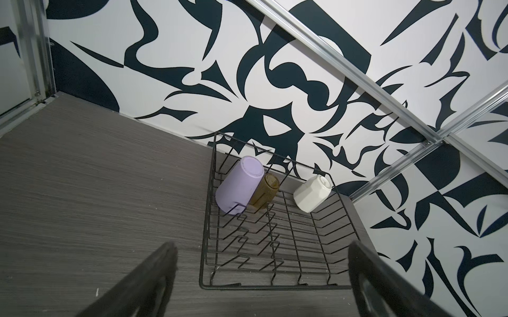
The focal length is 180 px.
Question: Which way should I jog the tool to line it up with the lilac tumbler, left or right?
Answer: Left.

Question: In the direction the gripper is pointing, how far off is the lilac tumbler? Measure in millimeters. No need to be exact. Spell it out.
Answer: Two hundred sixty-one millimetres.

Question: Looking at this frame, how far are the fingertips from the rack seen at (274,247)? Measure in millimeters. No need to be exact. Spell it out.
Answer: Four hundred twenty-eight millimetres.

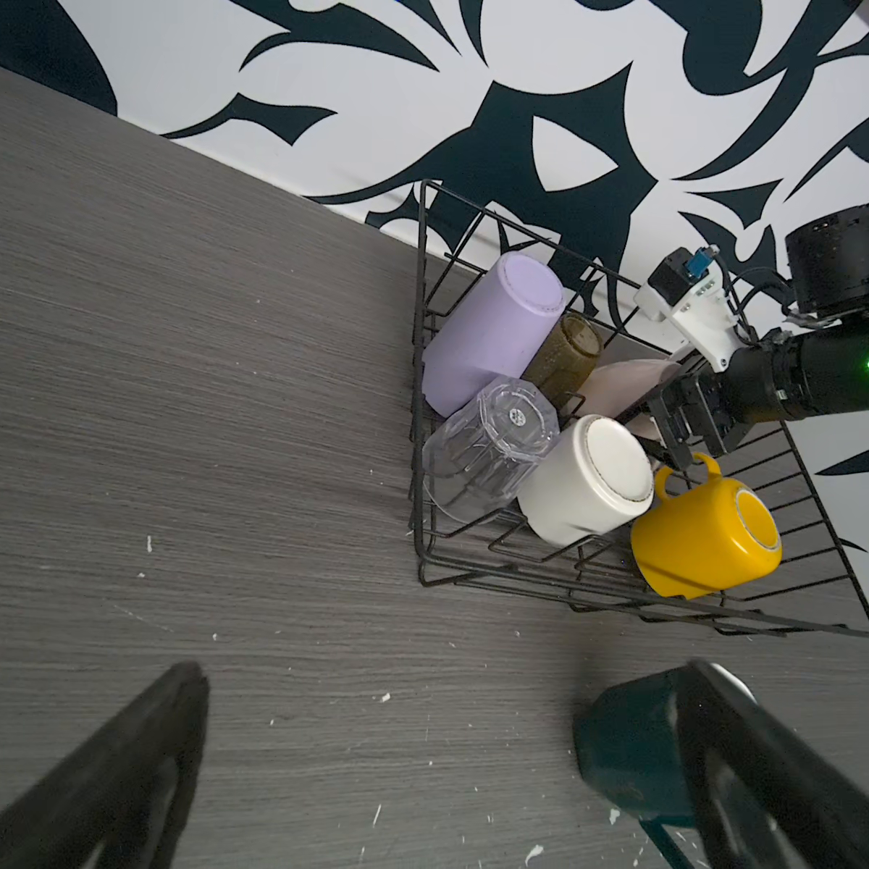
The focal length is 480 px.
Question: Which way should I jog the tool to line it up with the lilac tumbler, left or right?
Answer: Right.

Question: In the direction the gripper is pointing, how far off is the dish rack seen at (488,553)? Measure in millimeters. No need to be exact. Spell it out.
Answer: Two hundred sixty-one millimetres.

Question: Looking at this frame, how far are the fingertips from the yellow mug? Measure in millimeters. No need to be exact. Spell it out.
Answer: Three hundred eighty-three millimetres.

